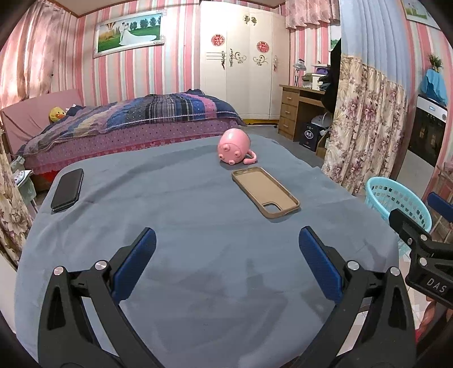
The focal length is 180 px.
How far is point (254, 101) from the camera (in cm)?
268.1
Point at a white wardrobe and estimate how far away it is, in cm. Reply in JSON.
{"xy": [244, 44], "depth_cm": 212.5}
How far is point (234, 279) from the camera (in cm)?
18.2
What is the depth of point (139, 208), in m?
0.28
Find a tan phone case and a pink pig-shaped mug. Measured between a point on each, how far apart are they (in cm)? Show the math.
Tan phone case: pixel (257, 183), depth ≈ 35.4 cm
Pink pig-shaped mug: pixel (233, 146), depth ≈ 40.5 cm
Offset in the image plane ≈ 9.7 cm
Depth offset = 40.5 - 35.4 = 5.1 cm
Straight-line distance = √(offset in the image plane² + depth offset²) = √(9.7² + 5.1²) = 11.0 cm
